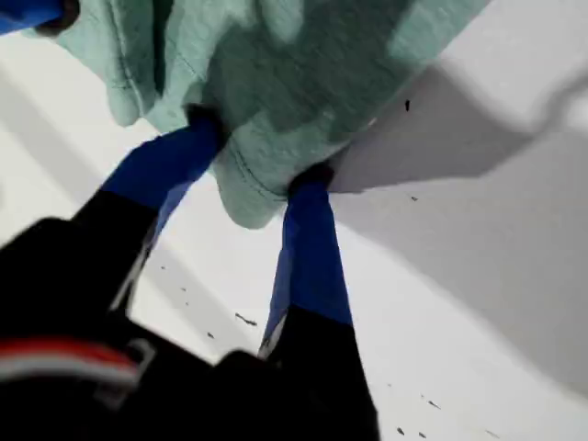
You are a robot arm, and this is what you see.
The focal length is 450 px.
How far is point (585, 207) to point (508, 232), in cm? 2.0
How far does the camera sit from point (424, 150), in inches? 5.0
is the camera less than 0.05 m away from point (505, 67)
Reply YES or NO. NO.
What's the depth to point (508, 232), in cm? 12.7
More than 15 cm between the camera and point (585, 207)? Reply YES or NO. NO.
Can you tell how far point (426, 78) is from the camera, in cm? 11.7
